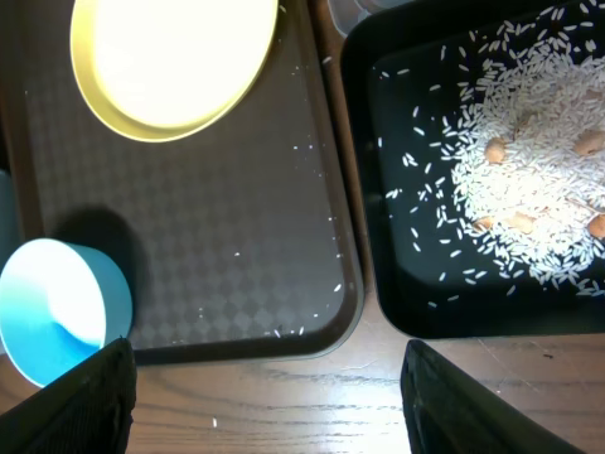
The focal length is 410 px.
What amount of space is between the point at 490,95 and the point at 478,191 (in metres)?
0.057

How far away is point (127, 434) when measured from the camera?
3.43 inches

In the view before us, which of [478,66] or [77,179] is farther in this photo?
[77,179]

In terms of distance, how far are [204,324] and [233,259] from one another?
0.058m

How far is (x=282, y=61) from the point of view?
0.950 feet

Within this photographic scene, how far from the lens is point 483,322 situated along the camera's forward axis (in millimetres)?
248

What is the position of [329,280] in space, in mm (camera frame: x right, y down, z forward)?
(18, 37, 283)

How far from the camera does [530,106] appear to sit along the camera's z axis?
247mm

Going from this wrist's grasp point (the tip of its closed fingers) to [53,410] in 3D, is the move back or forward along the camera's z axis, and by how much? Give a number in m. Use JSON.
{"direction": "back", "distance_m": 0.033}

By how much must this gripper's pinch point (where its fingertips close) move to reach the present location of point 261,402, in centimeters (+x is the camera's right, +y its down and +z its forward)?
(-2.2, 9.6, 20.8)

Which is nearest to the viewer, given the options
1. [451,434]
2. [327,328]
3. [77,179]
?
[451,434]

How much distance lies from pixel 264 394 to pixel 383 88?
23.0 centimetres

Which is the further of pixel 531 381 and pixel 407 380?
pixel 531 381

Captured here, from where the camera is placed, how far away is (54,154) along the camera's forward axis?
35.4 centimetres

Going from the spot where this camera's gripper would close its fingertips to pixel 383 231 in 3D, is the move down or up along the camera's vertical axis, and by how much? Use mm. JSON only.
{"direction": "up", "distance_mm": 32}

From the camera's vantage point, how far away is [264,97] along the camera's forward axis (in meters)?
0.294

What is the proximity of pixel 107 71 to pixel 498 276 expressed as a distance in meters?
0.331

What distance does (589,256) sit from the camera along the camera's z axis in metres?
0.241

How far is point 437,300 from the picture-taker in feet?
0.869

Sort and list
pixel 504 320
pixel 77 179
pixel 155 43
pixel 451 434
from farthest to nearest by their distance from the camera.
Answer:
pixel 77 179
pixel 155 43
pixel 504 320
pixel 451 434

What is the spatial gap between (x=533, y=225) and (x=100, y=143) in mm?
329

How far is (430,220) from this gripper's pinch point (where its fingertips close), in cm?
19.6

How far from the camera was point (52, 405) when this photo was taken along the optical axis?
0.207 ft

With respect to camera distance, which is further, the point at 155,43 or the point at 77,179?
the point at 77,179

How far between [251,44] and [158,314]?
222 mm

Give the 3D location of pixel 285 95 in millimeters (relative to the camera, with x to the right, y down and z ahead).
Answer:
(-13, -93, 289)

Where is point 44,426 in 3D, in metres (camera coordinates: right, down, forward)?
(-0.039, 0.030, 0.058)
